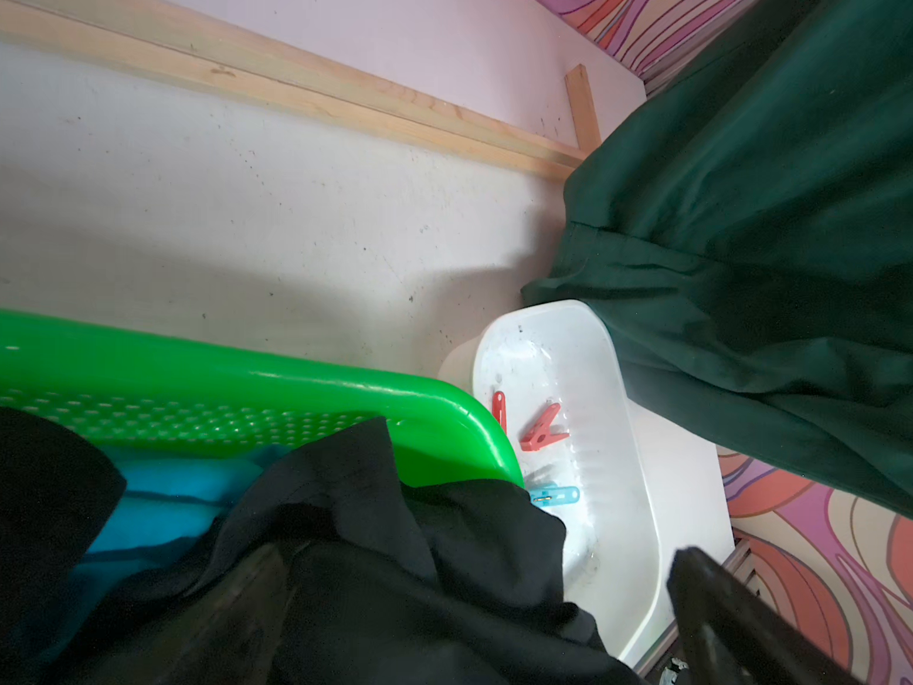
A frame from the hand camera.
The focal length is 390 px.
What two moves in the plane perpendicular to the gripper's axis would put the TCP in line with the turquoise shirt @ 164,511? Left by 12.2 centimetres / down by 3.6 centimetres
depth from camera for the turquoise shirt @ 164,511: About 15.4 centimetres
